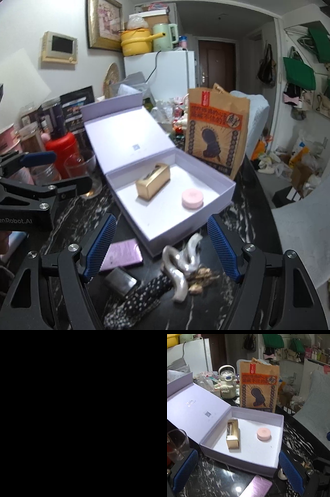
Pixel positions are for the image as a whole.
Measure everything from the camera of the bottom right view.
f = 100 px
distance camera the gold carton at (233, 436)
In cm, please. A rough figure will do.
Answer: 31 centimeters
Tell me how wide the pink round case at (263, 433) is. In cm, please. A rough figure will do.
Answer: 5 centimeters
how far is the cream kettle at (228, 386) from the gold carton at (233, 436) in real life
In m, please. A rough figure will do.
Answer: 0.33 meters
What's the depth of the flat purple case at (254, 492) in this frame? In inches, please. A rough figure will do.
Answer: 8 inches
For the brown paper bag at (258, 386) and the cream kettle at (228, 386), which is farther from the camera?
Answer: The cream kettle
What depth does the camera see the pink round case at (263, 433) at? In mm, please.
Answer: 347 millimeters
